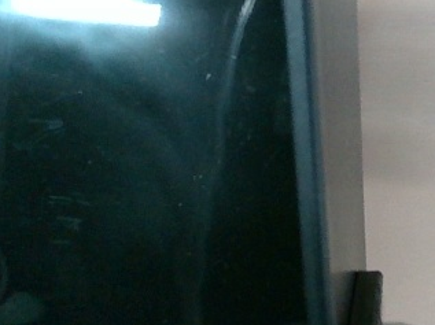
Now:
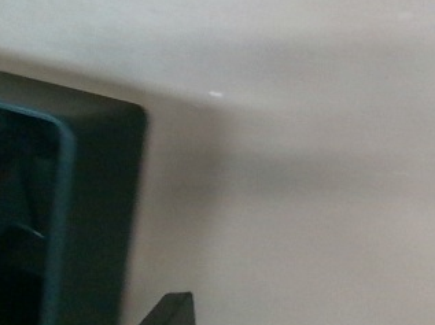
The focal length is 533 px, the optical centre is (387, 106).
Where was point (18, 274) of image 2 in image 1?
out of view
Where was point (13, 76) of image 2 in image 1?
out of view
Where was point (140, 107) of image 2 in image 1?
out of view
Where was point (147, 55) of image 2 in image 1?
out of view
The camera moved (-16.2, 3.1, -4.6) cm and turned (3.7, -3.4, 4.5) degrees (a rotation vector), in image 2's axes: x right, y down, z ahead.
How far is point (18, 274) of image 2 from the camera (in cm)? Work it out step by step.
Same point in image 1: out of view, so can't triangulate
Depth ≈ 42.9 cm
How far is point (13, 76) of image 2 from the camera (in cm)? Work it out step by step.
Same point in image 1: out of view, so can't triangulate
Depth ≈ 40.8 cm
